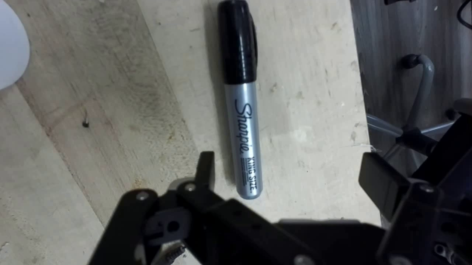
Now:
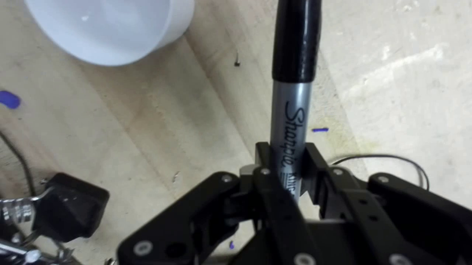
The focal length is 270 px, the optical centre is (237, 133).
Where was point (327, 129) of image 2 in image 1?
hidden
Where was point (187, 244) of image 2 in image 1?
on the gripper
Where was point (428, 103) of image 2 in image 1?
[294, 182]
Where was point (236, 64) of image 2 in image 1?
[84, 124]
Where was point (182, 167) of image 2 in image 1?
[11, 238]
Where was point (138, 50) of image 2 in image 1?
out of view
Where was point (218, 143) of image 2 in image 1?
[61, 210]
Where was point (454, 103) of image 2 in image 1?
[318, 183]
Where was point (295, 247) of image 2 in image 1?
on the gripper
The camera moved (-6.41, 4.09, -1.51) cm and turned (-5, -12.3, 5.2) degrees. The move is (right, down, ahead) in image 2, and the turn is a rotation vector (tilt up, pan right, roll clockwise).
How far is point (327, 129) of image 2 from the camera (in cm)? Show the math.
Match in image 1: hidden, so can't triangulate
Estimated depth: about 24.3 cm
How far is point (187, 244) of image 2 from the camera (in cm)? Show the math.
Match in image 1: it moves with the camera, so can't triangulate
Estimated depth: about 8.4 cm
